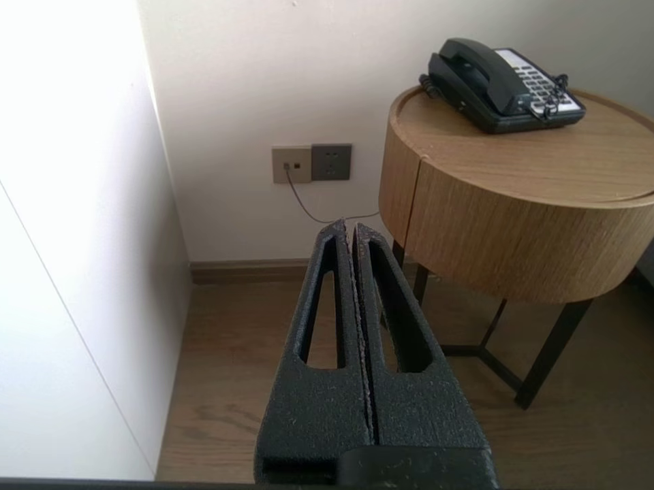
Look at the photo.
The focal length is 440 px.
Kindly provide the distance between pixel (13, 265) and pixel (201, 124).
Options: 572mm | 266mm | 124mm | 57mm
=> 572mm
Kindly provide the distance between pixel (221, 69) and pixel (610, 31).
Options: 460mm | 752mm | 1229mm | 2009mm
=> 752mm
Kindly provide the distance between pixel (499, 282) and pixel (646, 73).
Options: 355mm | 701mm
=> 701mm
